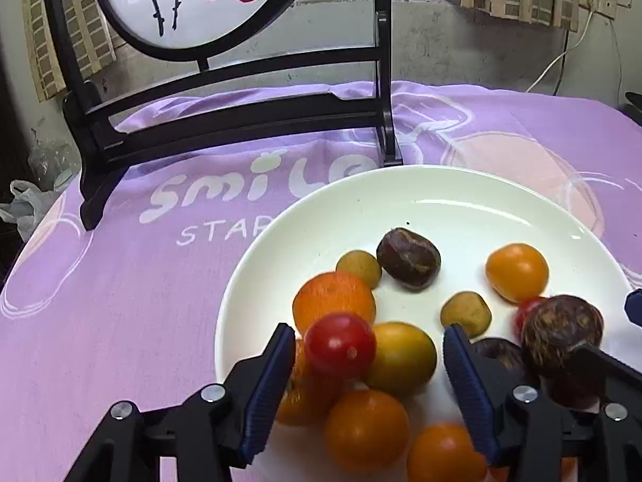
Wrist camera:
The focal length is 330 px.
Going by the picture, should the white plate @ (x=457, y=197) be shifted left or right to make it less off-centre? left
Is the strip of image to the left of the white plate @ (x=457, y=197) narrower than the strip to its right? no
